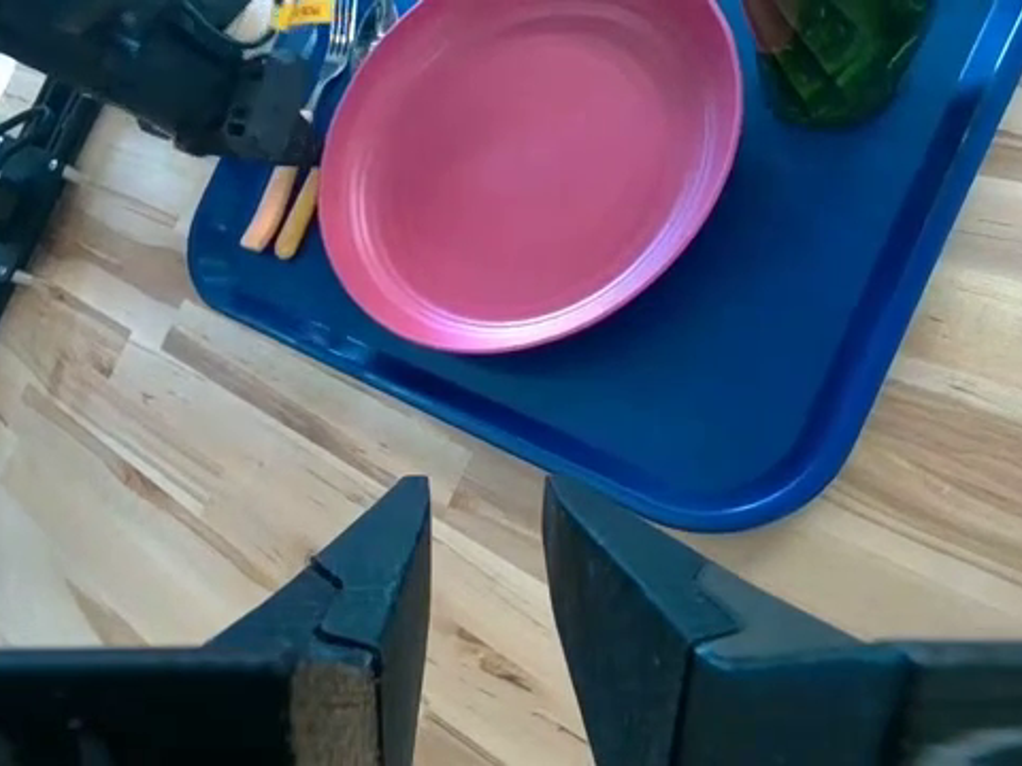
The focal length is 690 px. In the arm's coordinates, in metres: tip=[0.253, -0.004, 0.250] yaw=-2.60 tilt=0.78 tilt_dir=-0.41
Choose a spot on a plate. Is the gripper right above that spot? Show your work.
Plate: at (531, 145)
Going straight down, the gripper lands at: (723, 542)
Error right in the image ≈ -0.084 m
Error up in the image ≈ 0.235 m
Image right, in the arm's axes = (cos(yaw), sin(yaw)) = (cos(-2.60), sin(-2.60)) = (-0.857, -0.516)
Image up, in the arm's axes = (-sin(yaw), cos(yaw)) = (0.516, -0.857)
Move = error right × image right + error up × image up = -0.084 × (-0.857, -0.516) + 0.235 × (0.516, -0.857) = (0.193, -0.158) m
Target = tip + move = (0.253, -0.004) + (0.193, -0.158) = (0.446, -0.162) m
Distance to move = √(0.193² + (-0.158)²) = 0.249 m
Lined up (within 0.02 m)? 0.249 ≥ 0.02, so no
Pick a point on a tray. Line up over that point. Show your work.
Tray: at (697, 405)
Going straight down, the gripper lands at: (723, 542)
Error right in the image ≈ -0.005 m
Error up in the image ≈ 0.069 m
Image right, in the arm's axes = (cos(yaw), sin(yaw)) = (cos(-2.60), sin(-2.60)) = (-0.857, -0.516)
Image up, in the arm's axes = (-sin(yaw), cos(yaw)) = (0.516, -0.857)
Move = error right × image right + error up × image up = -0.005 × (-0.857, -0.516) + 0.069 × (0.516, -0.857) = (0.040, -0.057) m
Target = tip + move = (0.253, -0.004) + (0.040, -0.057) = (0.293, -0.061) m
Distance to move = √(0.040² + (-0.057)²) = 0.070 m
Already lined up (within 0.02 m)? 0.070 ≥ 0.02, so no
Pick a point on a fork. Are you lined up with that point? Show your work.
Fork: at (267, 224)
Going straight down, the gripper lands at: (723, 542)
Error right in the image ≈ -0.281 m
Error up in the image ≈ 0.227 m
Image right, in the arm's axes = (cos(yaw), sin(yaw)) = (cos(-2.60), sin(-2.60)) = (-0.857, -0.516)
Image up, in the arm's axes = (-sin(yaw), cos(yaw)) = (0.516, -0.857)
Move = error right × image right + error up × image up = -0.281 × (-0.857, -0.516) + 0.227 × (0.516, -0.857) = (0.358, -0.050) m
Target = tip + move = (0.253, -0.004) + (0.358, -0.050) = (0.611, -0.054) m
Distance to move = √(0.358² + (-0.050)²) = 0.361 m
Lined up (within 0.02 m)? 0.361 ≥ 0.02, so no
